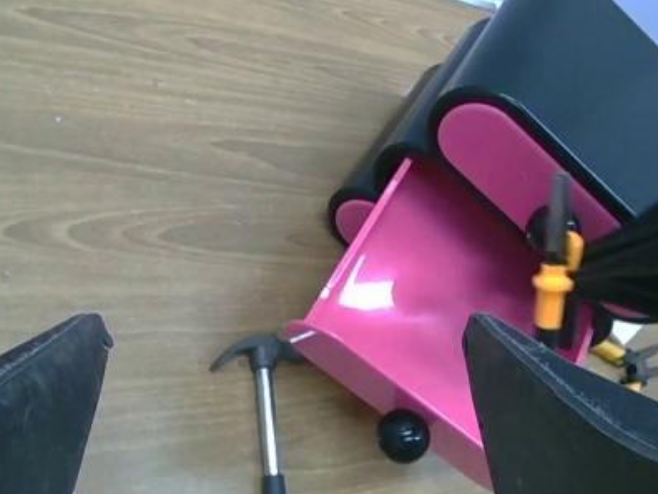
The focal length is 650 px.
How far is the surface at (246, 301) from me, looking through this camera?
Close to 434 mm.

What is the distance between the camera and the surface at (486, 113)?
The surface at (486, 113) sits about 364 mm away.

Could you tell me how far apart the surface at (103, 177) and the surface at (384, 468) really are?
About 267 mm.

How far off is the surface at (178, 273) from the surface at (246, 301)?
Roughly 49 mm.

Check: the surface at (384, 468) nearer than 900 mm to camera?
Yes

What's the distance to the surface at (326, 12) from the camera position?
Close to 602 mm.

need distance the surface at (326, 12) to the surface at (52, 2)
Somewhere around 249 mm.

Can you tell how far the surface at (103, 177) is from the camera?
Close to 417 mm.

